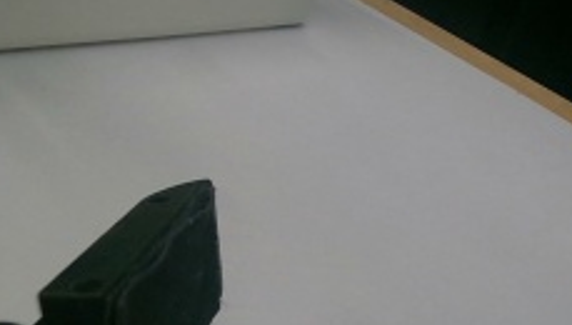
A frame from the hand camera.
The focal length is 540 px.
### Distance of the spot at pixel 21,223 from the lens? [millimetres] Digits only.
251

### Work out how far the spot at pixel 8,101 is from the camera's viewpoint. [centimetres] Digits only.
32.4

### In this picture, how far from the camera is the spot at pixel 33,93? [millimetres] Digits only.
334

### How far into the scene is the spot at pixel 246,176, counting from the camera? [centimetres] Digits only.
30.4

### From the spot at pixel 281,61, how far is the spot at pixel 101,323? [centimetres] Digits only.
37.5

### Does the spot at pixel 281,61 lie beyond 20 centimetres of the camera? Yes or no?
Yes

